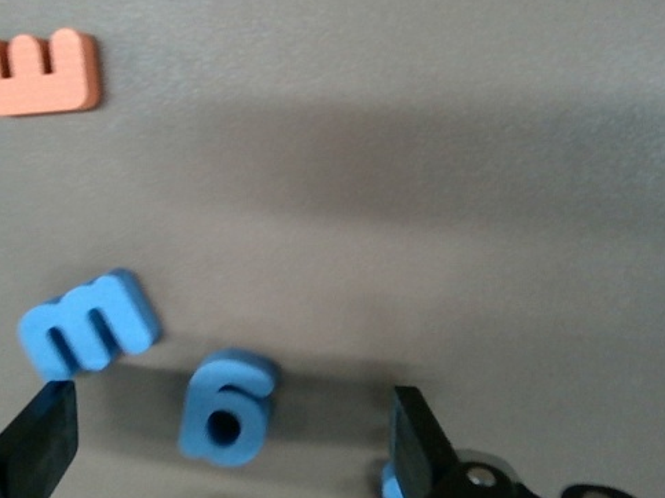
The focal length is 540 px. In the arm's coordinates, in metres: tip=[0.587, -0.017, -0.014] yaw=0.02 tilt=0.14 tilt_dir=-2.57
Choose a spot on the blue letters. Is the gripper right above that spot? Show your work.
Blue letters: pixel (226, 405)
Spot straight below the gripper: (233, 411)
Offset right in the picture ~ 0.000 m
Offset up in the picture ~ 0.010 m
Picture right, in the arm's axes = (cos(yaw), sin(yaw)) = (cos(0.02), sin(0.02)) = (1.000, 0.020)
Picture up, in the arm's axes = (-sin(yaw), cos(yaw)) = (-0.020, 1.000)
Move = offset right * picture right + offset up * picture up = 0.000 * (1.000, 0.020) + 0.010 * (-0.020, 1.000) = (0.000, 0.010) m
Goal = tip + move = (0.587, -0.017) + (0.000, 0.010) = (0.587, -0.007) m
Length of the move = sqrt(0.000**2 + 0.010**2) = 0.010 m
Lined up (within 0.02 m)? 0.010 < 0.02, so yes
